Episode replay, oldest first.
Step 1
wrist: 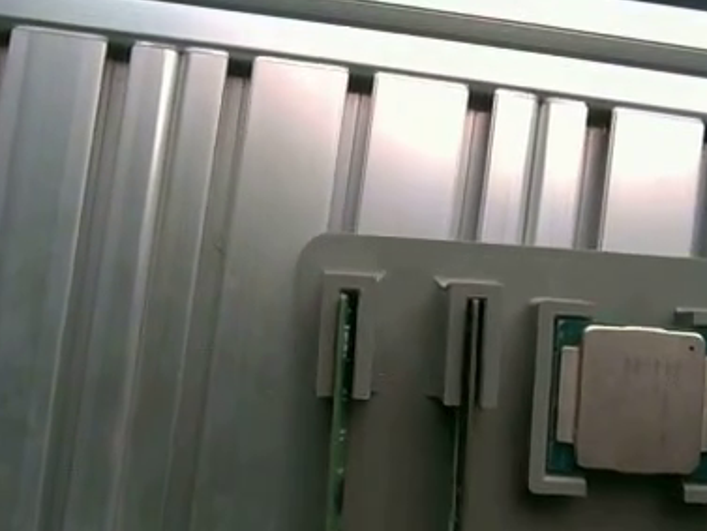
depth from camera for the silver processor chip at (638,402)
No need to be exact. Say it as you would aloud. twenty-one centimetres
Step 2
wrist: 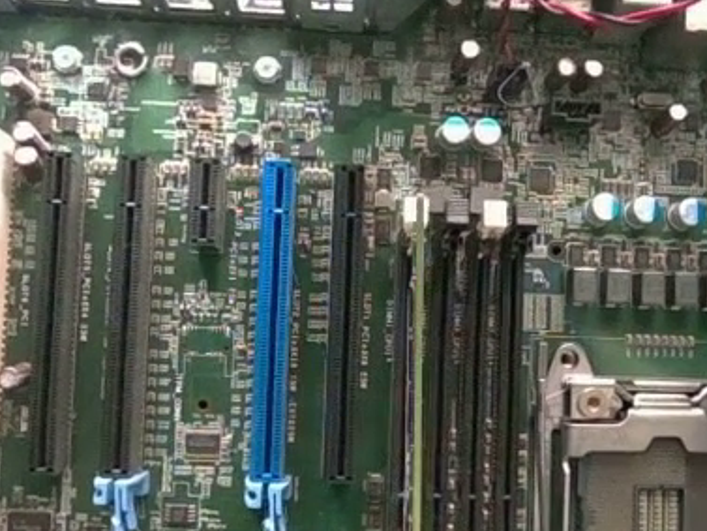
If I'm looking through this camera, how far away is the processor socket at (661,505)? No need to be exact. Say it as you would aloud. twenty-one centimetres
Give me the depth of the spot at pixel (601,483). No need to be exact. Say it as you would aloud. twenty-one centimetres
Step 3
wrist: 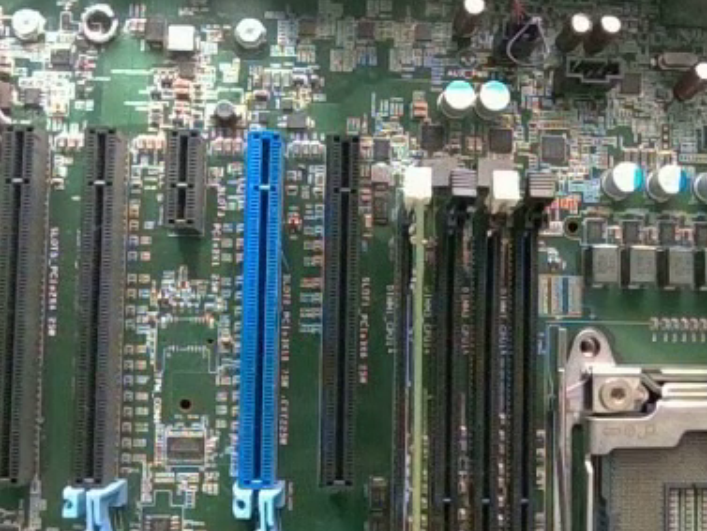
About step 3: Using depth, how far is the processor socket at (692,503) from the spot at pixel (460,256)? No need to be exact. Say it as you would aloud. nine centimetres
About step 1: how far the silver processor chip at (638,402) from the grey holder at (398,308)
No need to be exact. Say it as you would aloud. eight centimetres
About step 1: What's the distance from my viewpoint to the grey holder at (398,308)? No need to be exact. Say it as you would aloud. twenty-three centimetres
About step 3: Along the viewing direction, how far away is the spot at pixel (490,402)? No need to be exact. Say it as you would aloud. nineteen centimetres
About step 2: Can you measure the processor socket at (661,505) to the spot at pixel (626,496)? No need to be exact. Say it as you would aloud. one centimetre
